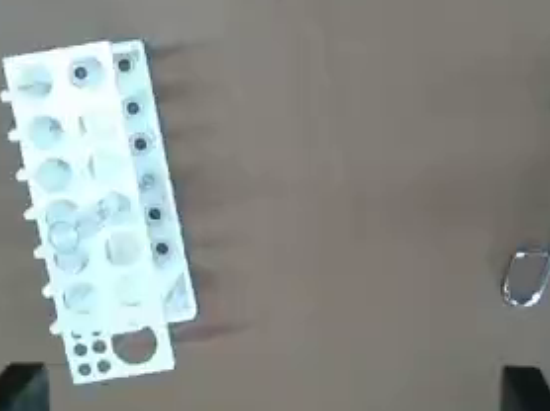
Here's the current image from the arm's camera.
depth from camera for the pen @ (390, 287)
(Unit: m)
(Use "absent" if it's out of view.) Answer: absent
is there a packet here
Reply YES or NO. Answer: NO
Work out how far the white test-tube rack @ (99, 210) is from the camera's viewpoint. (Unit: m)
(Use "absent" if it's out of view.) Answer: ~0.508 m
